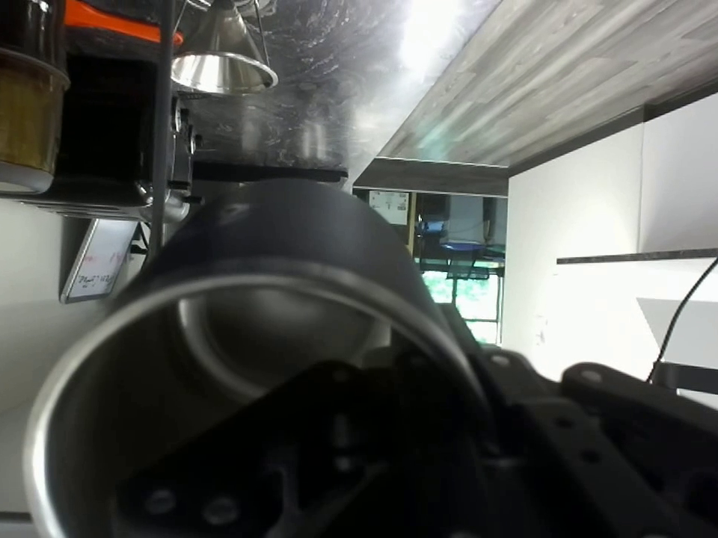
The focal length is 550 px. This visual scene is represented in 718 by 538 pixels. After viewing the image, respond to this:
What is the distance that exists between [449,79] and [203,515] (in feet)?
10.850

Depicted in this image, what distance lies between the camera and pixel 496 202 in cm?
533.0

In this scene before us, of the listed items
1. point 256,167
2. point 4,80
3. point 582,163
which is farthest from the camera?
point 582,163

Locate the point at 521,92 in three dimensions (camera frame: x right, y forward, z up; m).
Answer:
(0.942, 3.248, 1.030)

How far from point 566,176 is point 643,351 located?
1.502 metres

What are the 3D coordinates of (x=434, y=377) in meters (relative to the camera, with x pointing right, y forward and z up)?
(0.016, 0.118, -0.023)

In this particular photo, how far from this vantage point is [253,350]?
0.200m

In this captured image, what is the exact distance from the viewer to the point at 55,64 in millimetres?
449

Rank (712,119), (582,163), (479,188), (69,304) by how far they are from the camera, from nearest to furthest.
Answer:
(69,304)
(712,119)
(582,163)
(479,188)

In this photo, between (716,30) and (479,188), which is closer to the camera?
(716,30)

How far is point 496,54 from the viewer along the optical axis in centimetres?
276.6

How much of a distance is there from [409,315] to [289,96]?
0.778 m

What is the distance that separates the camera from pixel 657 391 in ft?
0.391

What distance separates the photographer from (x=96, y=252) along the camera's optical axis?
46.02 inches

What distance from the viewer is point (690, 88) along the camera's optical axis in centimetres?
303.6

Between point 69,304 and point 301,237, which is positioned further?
point 69,304

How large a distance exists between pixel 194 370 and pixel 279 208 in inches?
3.14

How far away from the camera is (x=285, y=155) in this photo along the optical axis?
1232 mm

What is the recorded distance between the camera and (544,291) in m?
4.155

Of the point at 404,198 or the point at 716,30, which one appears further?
the point at 404,198

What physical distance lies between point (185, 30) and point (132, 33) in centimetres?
11.3

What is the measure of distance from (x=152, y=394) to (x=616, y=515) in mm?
134

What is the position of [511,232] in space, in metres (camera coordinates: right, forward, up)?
(1.315, 4.836, 0.322)
